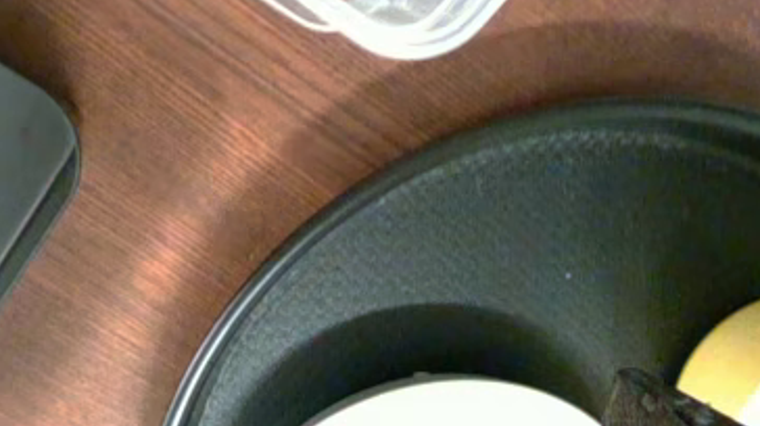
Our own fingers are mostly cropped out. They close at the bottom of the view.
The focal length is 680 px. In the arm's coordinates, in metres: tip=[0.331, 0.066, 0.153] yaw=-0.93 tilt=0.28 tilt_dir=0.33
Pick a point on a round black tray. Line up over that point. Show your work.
Round black tray: at (541, 255)
Spot straight below the gripper: (240, 175)
Error right in the image ≈ 0.121 m
Error up in the image ≈ -0.033 m
Image right, in the arm's axes = (cos(yaw), sin(yaw)) = (cos(-0.93), sin(-0.93)) = (0.598, -0.802)
Image up, in the arm's axes = (-sin(yaw), cos(yaw)) = (0.802, 0.598)
Move = error right * image right + error up * image up = 0.121 * (0.598, -0.802) + (-0.033) * (0.802, 0.598) = (0.046, -0.117) m
New position = tip + move = (0.331, 0.066) + (0.046, -0.117) = (0.377, -0.051) m
Distance to move = sqrt(0.046^2 + (-0.117)^2) = 0.126 m
Lined up already (within 0.02 m)? 0.126 >= 0.02, so no
